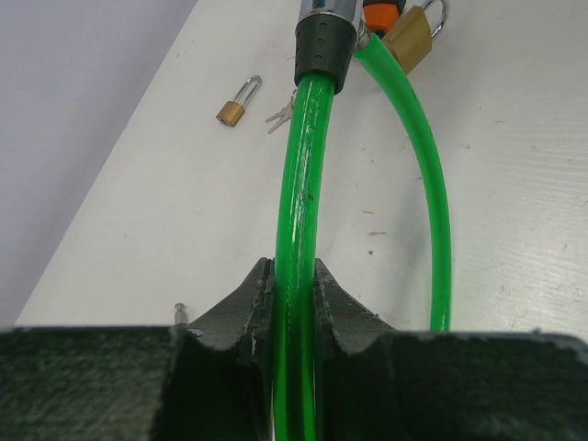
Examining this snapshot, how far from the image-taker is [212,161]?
0.429 meters

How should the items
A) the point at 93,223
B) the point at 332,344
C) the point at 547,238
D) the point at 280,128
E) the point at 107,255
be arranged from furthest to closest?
the point at 93,223 > the point at 107,255 > the point at 280,128 > the point at 547,238 > the point at 332,344

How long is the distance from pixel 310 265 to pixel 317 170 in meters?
0.030

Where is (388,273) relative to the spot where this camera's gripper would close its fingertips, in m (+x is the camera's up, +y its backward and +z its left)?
(-0.019, -0.123, -0.071)

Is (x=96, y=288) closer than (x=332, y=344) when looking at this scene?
No

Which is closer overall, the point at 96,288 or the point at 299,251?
the point at 299,251

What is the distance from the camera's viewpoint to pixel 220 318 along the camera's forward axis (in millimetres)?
85

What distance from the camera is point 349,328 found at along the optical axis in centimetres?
7.7

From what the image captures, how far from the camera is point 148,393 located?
3.0 cm

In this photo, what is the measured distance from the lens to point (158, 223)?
0.433 meters

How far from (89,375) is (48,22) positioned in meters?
0.639

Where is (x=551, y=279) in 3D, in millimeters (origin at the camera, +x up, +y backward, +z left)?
(-34, -220, -159)

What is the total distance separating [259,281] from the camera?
113 mm

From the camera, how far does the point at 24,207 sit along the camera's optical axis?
1.687ft

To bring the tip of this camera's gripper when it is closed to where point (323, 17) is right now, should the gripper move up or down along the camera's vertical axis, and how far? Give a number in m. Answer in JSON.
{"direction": "up", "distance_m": 0.085}

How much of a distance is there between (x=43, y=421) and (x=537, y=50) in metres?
0.368

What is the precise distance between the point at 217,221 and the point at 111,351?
1.176 feet

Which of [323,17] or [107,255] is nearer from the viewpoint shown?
[323,17]

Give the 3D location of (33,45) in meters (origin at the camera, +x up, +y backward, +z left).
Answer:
(0.245, -0.488, 0.358)

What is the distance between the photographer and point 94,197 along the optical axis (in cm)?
53.3

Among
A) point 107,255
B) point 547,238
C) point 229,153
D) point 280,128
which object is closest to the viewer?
point 547,238

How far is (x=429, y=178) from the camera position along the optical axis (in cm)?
19.7

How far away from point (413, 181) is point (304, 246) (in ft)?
0.686

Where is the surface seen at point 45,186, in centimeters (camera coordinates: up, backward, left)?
(5.5, -53.0, 37.0)

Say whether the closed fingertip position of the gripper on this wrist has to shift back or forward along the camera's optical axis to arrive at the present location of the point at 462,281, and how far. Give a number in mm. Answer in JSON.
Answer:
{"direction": "forward", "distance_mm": 95}

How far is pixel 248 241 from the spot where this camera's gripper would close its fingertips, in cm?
20.8

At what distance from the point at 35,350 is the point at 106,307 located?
0.443 meters
